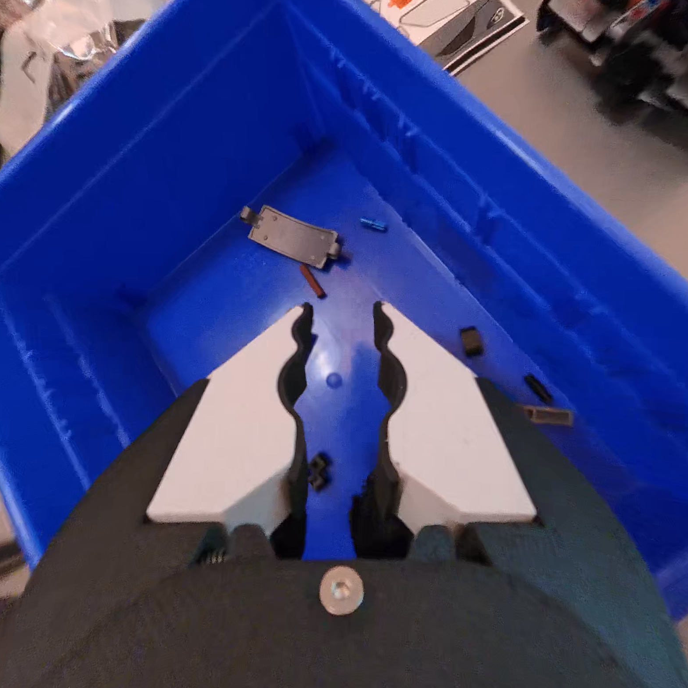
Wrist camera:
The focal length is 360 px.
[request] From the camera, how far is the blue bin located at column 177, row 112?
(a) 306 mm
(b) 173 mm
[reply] b
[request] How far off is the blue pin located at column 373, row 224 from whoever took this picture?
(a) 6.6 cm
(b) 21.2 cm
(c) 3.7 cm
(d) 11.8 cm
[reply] b
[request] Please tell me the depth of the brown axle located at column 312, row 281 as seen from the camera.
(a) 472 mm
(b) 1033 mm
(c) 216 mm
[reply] c
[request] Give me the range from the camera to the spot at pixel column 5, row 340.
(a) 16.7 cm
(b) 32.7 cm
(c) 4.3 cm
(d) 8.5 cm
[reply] a
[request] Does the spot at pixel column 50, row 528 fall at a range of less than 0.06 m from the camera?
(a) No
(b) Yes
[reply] a
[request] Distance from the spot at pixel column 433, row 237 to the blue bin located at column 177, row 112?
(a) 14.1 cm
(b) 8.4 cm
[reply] a
